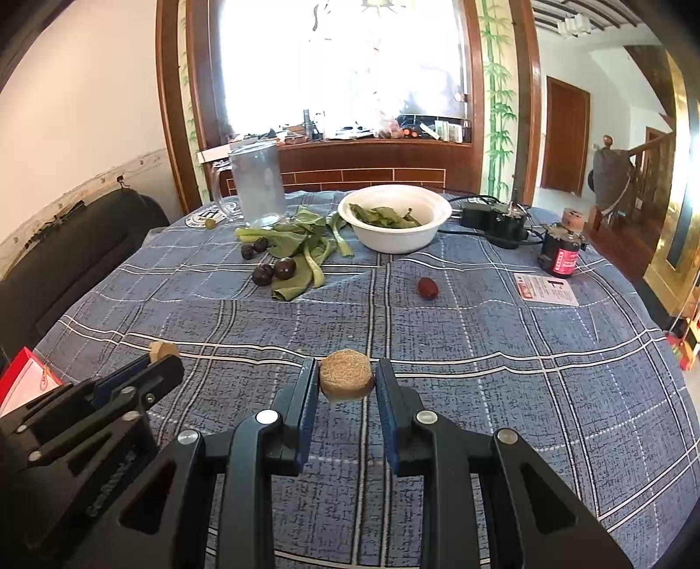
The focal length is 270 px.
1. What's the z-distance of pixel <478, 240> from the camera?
36cm
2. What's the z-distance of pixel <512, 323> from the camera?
22cm
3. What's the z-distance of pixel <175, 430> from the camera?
16cm
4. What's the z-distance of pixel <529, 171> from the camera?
81cm
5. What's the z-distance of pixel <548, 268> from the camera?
29cm
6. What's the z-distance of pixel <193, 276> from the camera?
34cm
